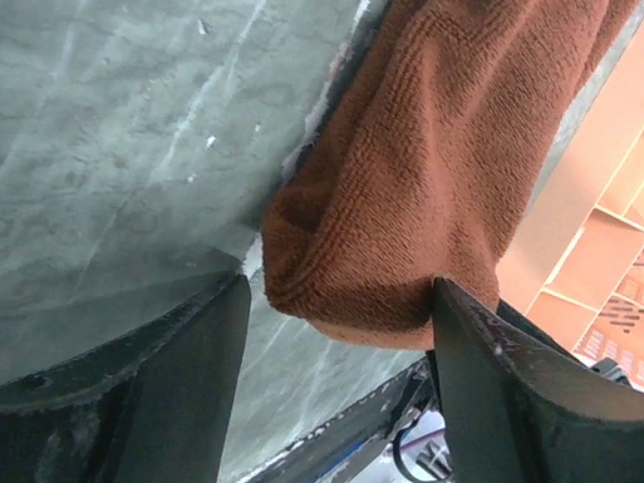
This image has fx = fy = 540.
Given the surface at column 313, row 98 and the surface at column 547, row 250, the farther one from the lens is the surface at column 547, row 250.
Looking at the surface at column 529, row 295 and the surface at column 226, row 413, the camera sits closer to the surface at column 226, row 413.
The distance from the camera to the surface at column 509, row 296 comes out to 44.7 cm.
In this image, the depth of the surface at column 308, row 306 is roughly 13.7 cm.
